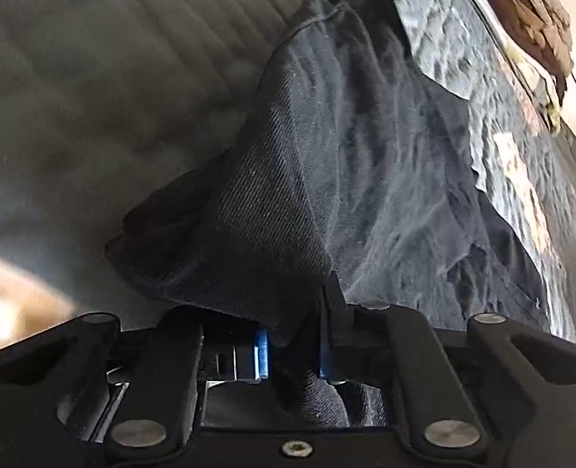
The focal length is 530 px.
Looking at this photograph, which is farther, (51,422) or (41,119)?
(41,119)

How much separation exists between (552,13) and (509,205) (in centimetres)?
85.3

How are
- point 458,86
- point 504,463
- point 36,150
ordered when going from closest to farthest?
1. point 504,463
2. point 36,150
3. point 458,86

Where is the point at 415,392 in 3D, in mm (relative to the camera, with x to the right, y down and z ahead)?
(19, 25, 78)

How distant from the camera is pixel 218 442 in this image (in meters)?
0.068

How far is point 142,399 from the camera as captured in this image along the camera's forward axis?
76mm

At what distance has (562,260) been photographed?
84.2cm

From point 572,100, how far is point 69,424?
191.7cm

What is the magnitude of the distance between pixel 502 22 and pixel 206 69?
1.214 m

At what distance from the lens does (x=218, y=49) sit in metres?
0.249

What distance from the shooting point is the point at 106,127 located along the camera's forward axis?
178 millimetres

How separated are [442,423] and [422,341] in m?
0.026

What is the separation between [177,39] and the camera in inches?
8.86

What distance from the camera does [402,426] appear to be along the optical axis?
0.232ft

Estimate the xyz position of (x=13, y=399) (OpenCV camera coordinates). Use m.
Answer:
(-0.040, 0.026, 0.070)

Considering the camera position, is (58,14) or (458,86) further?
(458,86)

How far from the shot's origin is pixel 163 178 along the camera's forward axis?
0.192 m

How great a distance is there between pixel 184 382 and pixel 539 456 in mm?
53

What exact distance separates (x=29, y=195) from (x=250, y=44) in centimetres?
17.0

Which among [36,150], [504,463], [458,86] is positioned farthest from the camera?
[458,86]

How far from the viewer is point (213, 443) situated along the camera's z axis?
0.067 metres

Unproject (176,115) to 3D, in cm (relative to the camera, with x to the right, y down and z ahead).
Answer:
(-4.5, -4.7, 21.0)
